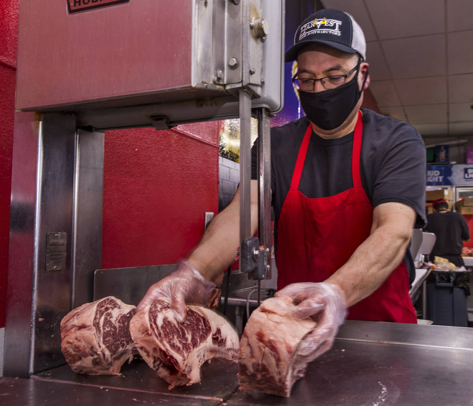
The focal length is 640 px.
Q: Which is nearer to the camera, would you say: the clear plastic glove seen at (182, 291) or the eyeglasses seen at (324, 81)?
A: clear plastic glove
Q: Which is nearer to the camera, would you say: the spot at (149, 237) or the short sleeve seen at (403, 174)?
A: short sleeve seen at (403, 174)
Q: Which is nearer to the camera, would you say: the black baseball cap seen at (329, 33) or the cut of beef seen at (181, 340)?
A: cut of beef
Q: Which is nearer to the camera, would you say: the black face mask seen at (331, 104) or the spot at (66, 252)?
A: spot at (66, 252)
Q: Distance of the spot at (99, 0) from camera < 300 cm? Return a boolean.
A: true
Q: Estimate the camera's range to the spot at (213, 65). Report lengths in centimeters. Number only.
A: 113.6
